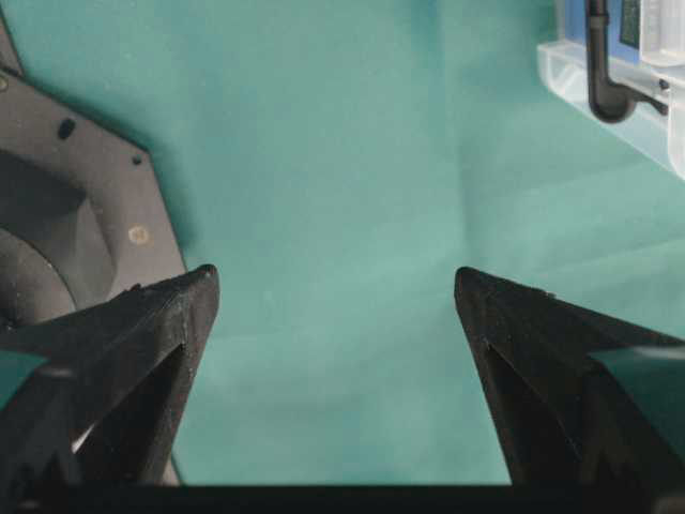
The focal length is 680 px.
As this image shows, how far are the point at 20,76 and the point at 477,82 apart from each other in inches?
10.39

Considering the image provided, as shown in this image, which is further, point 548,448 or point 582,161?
point 582,161

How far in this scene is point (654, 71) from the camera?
0.25 m

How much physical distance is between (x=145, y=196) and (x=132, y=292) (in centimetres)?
27.7

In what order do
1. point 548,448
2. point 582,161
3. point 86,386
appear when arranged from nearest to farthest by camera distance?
point 86,386 → point 548,448 → point 582,161

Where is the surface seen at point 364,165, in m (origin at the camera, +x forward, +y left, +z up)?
(0.429, -0.021, 0.054)

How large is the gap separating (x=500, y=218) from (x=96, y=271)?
0.26 meters

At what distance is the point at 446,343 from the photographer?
0.50 metres

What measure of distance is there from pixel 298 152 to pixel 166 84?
8.7 centimetres

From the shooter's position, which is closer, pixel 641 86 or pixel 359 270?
pixel 641 86

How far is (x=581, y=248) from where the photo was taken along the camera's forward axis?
47.6 centimetres

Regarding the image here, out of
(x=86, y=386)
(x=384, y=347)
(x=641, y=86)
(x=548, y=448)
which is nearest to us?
(x=86, y=386)

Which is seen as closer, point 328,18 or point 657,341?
point 657,341

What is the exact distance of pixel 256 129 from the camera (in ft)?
1.35

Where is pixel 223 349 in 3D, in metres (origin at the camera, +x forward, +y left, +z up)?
(0.476, 0.075, -0.068)

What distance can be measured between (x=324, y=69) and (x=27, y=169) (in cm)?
18.0

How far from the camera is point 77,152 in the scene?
38.6 centimetres

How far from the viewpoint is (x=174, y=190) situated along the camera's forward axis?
421 mm

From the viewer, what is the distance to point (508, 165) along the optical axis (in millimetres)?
441

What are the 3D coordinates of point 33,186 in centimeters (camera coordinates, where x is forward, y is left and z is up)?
(39.0, 17.1, 3.7)

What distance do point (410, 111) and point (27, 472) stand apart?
0.36m

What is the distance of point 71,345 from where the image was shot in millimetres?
107

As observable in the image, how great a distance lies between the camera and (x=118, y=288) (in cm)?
42.2
